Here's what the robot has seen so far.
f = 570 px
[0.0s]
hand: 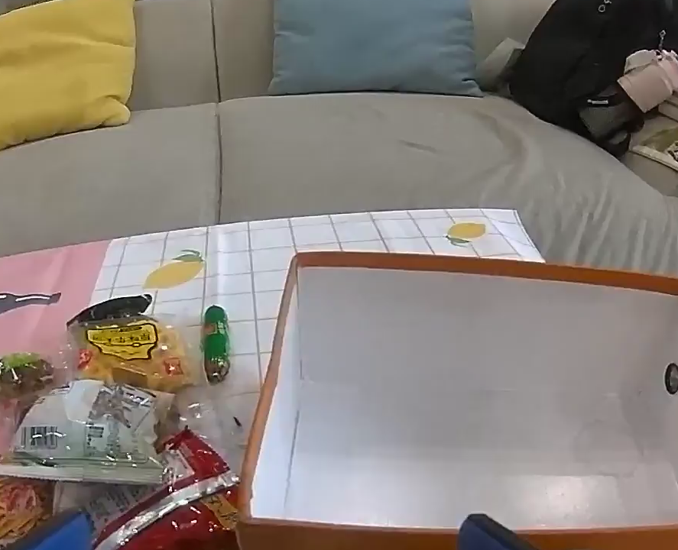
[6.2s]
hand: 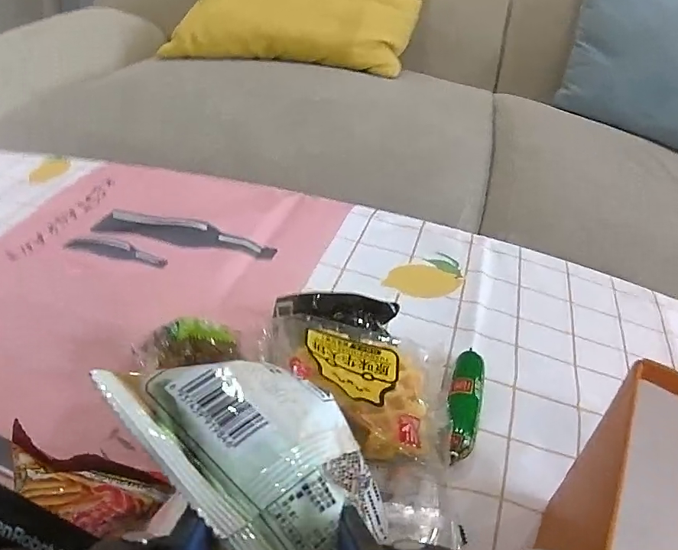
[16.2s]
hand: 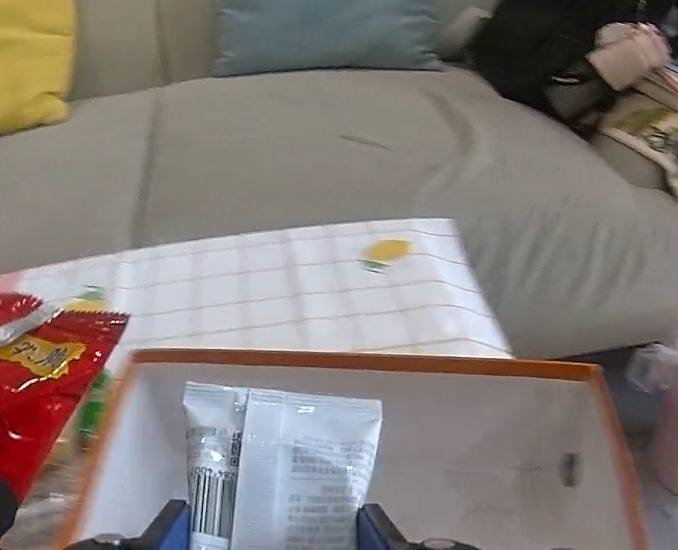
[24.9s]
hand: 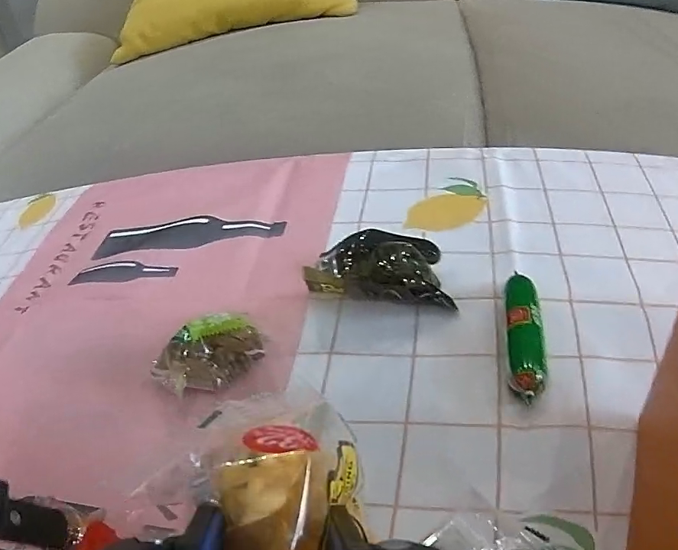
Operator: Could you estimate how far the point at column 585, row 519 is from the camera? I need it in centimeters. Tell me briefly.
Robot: Close to 23.3 centimetres.
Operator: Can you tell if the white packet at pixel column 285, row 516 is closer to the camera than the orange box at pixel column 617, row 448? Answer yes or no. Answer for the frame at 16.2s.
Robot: yes
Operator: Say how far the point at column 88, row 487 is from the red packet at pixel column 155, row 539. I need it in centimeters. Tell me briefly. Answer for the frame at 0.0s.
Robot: Around 6.4 centimetres, point to point.
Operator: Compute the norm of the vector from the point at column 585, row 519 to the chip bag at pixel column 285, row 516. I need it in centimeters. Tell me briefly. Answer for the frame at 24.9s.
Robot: I'd say 18.2 centimetres.
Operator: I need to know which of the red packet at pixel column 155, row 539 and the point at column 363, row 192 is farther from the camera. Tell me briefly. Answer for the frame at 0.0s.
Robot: Farther: the point at column 363, row 192
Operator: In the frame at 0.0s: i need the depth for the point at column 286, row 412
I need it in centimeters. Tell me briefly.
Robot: About 34.0 centimetres from the camera.
